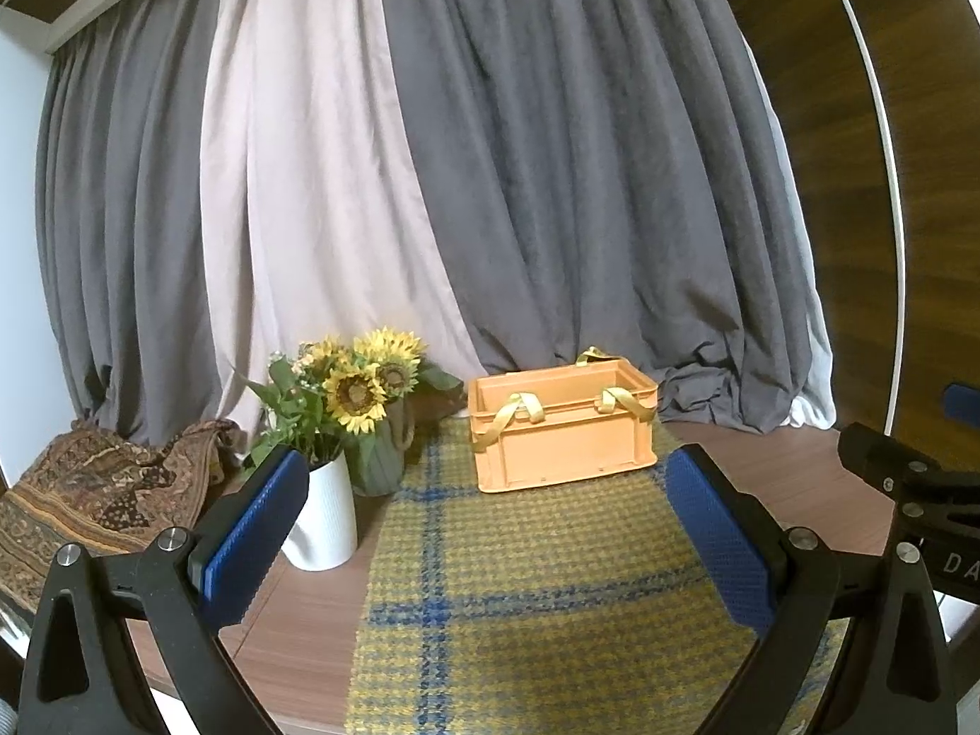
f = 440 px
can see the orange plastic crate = Yes
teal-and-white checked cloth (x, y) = Not in the image
